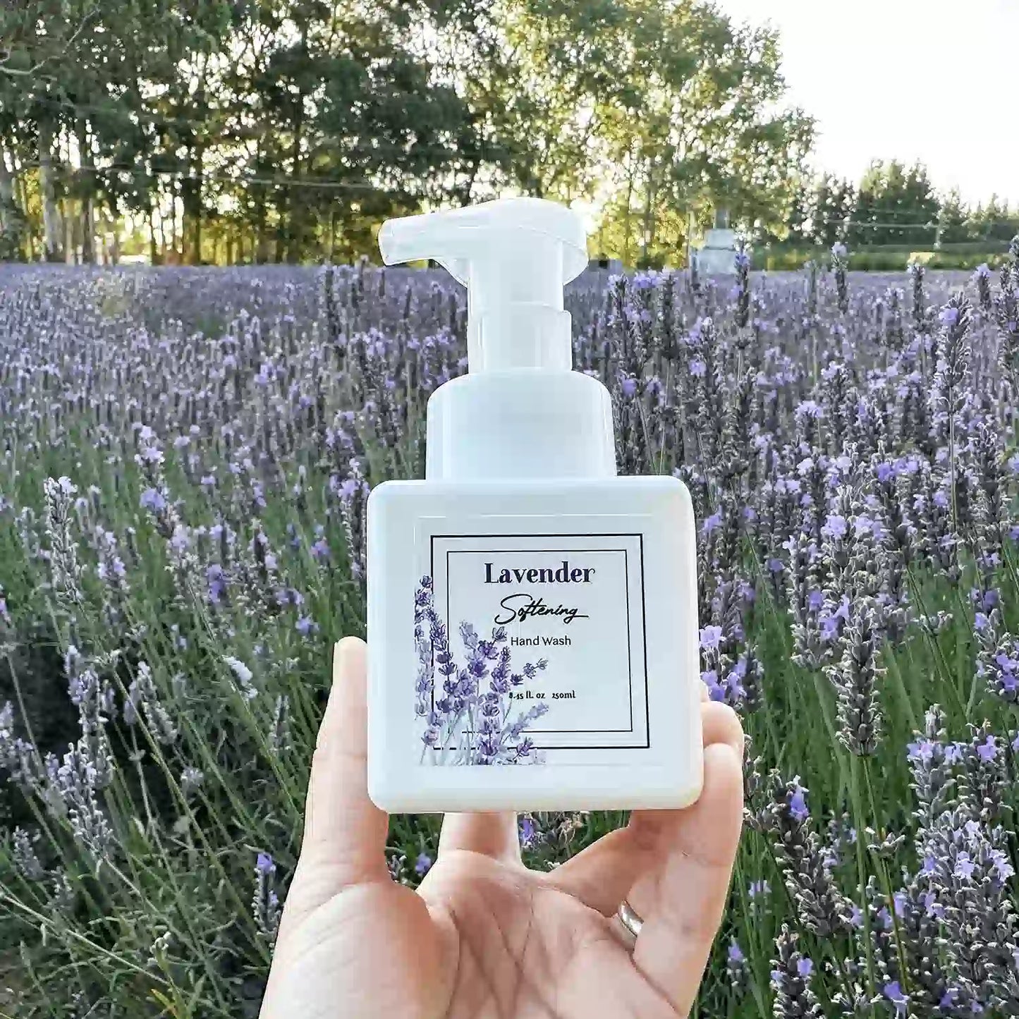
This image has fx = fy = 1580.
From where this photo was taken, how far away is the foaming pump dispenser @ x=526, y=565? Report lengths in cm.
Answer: 34 cm.
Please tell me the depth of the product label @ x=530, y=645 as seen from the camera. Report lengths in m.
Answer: 0.34 m.
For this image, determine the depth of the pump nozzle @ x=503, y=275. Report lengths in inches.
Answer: 14 in.
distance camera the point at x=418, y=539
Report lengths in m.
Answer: 0.34 m.
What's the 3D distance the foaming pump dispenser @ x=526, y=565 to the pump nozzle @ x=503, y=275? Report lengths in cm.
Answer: 7 cm.
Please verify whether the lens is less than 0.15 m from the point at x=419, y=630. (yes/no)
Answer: No.
